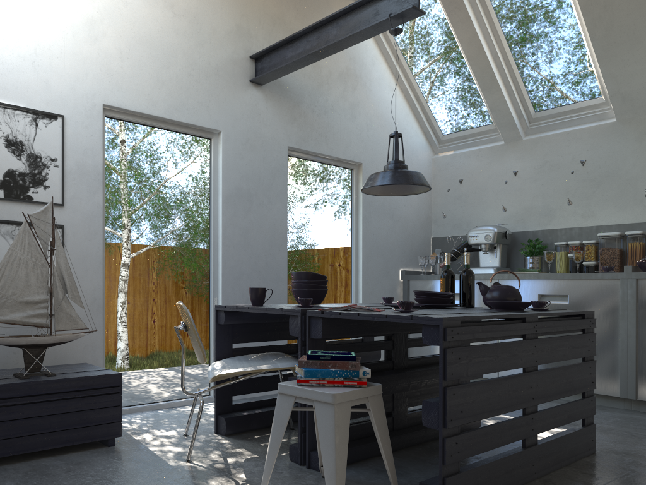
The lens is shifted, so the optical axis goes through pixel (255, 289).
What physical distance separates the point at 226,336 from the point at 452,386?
157 centimetres

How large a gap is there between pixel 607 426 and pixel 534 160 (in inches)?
105

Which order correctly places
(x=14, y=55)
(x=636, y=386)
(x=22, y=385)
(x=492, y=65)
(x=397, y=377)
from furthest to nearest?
1. (x=492, y=65)
2. (x=636, y=386)
3. (x=14, y=55)
4. (x=397, y=377)
5. (x=22, y=385)

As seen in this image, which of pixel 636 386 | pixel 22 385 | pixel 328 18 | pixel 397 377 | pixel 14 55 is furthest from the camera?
pixel 636 386

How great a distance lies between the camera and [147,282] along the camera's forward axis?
4.03m

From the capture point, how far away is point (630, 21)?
13.5ft

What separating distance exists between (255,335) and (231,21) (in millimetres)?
2555

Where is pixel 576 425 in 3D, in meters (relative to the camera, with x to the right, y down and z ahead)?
(2.16, 0.91, 3.72)

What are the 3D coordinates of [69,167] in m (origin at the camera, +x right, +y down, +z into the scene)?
(-1.20, -0.79, 3.58)

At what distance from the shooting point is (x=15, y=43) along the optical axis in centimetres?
337

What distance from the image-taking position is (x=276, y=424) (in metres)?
2.33

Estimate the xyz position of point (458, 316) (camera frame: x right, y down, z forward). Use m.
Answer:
(0.83, 0.11, 2.24)

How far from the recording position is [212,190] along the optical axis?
14.3 ft

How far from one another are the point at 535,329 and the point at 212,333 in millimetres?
2406

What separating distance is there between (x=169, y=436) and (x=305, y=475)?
3.29ft

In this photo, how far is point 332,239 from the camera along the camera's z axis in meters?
5.23

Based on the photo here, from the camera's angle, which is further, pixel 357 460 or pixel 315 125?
pixel 315 125

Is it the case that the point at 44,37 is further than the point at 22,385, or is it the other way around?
the point at 44,37

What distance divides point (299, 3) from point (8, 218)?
3196mm

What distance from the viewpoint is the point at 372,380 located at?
291 cm

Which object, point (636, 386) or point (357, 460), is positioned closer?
point (357, 460)

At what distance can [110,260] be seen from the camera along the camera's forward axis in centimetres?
385

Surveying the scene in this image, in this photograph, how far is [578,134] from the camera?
4.94 m
